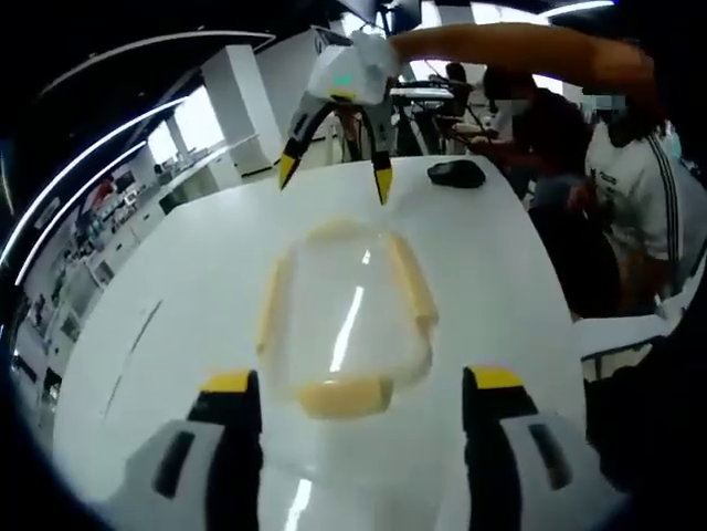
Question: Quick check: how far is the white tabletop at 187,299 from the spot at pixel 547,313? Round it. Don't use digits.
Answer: Forty-six centimetres.

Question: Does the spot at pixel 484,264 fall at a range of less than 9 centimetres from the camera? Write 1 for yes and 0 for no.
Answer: 0

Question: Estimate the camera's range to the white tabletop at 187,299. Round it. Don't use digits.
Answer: Twenty-nine centimetres.

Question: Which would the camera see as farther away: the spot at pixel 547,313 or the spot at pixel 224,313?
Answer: The spot at pixel 224,313.

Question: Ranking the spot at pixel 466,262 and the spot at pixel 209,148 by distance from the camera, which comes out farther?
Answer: The spot at pixel 209,148.

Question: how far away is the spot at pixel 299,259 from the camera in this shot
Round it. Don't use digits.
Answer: Twenty-nine centimetres.

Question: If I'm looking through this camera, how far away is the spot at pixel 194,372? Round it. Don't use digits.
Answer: Nineteen centimetres.

